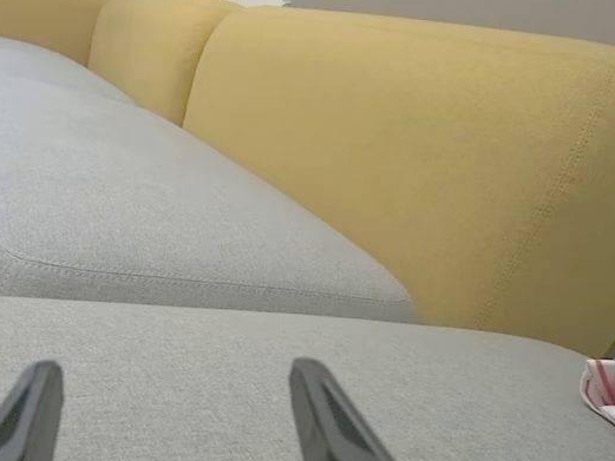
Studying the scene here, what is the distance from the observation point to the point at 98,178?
68.0 centimetres

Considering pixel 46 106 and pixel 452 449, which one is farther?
pixel 46 106

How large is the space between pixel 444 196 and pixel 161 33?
1.279 metres

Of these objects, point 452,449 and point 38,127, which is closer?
point 452,449

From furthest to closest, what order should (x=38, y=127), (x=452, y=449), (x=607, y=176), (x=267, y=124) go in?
(x=267, y=124) → (x=38, y=127) → (x=607, y=176) → (x=452, y=449)

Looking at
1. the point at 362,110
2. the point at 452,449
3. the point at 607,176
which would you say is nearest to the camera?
the point at 452,449

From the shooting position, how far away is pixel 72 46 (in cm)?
248.0

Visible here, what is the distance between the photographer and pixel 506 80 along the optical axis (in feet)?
2.723

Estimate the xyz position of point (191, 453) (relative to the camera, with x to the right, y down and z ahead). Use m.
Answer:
(-0.047, 0.094, 0.231)

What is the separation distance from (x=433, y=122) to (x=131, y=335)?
0.660 meters

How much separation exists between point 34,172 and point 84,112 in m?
0.435

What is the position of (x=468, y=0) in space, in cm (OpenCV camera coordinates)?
(30.4, -44.8, 132.8)

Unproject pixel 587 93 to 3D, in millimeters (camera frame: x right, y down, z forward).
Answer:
(305, -147, 759)

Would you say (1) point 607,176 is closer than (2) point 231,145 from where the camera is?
Yes

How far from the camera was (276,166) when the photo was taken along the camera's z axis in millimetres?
1199

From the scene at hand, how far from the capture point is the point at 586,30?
43.66 inches

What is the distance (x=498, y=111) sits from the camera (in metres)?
0.818

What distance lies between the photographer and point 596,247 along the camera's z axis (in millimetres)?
805

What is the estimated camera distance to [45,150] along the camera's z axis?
29.30 inches

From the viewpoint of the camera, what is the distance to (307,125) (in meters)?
1.139

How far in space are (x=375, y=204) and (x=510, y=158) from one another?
0.215 metres

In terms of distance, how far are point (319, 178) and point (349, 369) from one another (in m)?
0.720

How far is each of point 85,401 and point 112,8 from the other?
7.891 ft
